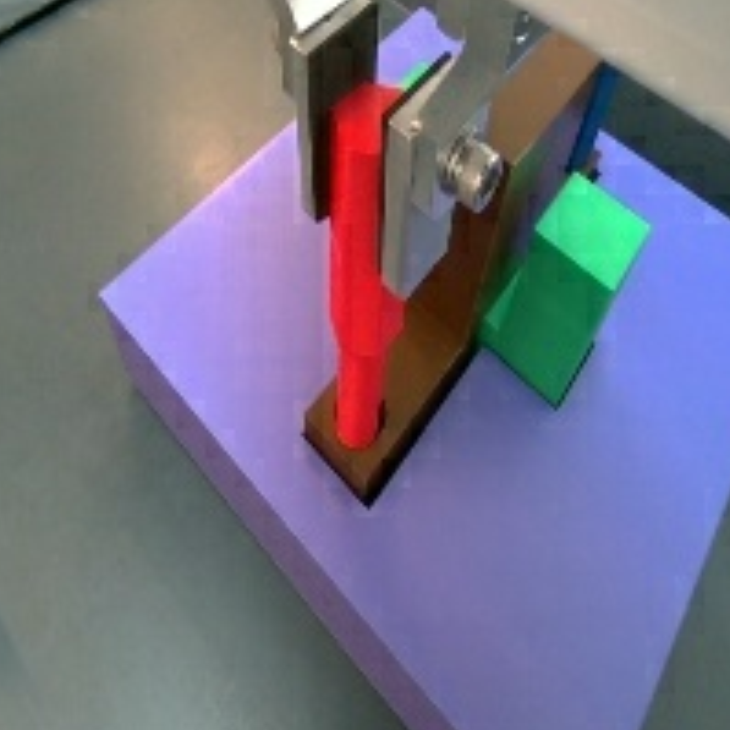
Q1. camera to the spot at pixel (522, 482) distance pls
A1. 21.5 cm

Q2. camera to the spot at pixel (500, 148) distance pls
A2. 17.1 cm

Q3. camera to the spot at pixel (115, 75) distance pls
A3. 37.3 cm

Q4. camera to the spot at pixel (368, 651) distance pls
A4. 20.6 cm

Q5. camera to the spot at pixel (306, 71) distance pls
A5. 13.0 cm

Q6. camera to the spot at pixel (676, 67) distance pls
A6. 6.2 cm

